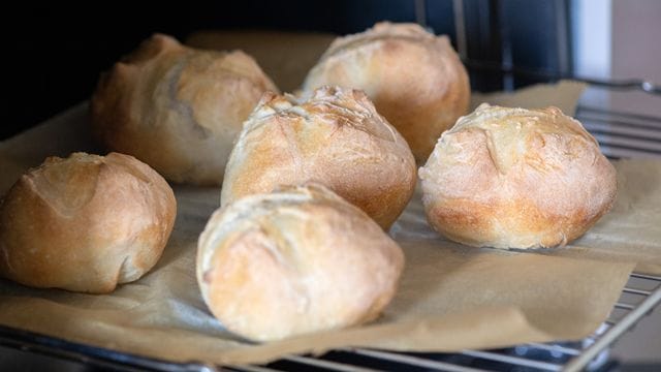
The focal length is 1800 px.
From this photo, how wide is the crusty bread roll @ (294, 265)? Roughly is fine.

9 centimeters.

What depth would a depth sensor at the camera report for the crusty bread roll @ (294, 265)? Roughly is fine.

81 centimeters.

